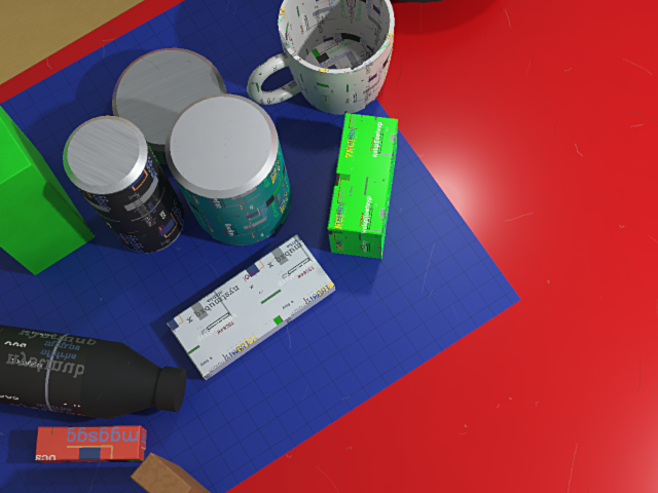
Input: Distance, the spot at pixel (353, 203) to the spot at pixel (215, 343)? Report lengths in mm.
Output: 139
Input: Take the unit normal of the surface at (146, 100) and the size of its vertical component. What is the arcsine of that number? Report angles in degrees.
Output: 90
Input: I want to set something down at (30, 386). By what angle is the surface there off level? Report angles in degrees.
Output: 35
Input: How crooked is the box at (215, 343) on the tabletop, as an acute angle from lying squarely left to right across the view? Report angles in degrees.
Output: 35
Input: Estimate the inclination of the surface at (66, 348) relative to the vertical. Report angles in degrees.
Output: 59
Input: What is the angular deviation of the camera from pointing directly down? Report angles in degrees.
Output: 17
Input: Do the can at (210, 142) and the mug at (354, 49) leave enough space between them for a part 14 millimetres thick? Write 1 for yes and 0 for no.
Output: 1
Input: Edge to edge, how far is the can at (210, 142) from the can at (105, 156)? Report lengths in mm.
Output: 7
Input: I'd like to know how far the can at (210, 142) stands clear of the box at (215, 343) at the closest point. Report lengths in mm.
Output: 13
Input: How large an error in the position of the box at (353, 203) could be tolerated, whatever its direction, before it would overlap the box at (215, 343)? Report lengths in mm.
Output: 14
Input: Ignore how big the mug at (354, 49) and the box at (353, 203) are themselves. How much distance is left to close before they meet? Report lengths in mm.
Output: 19
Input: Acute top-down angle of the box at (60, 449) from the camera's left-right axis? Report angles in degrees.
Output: 0
